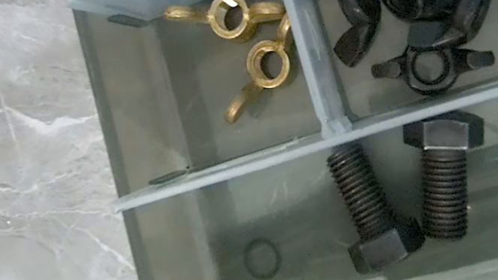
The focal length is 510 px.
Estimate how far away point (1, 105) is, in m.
0.244
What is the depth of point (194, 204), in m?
0.212
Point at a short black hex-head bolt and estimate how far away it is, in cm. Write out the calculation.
Pixel: (447, 136)
Edges: (443, 114), (443, 239)
Span in pixels = 239 - 114 = 125 px
Physical span ≈ 4.1 cm
Depth = focal length × physical span / span in pixels = 510 × 4.1 / 125 = 16.7 cm
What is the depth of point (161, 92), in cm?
21.6
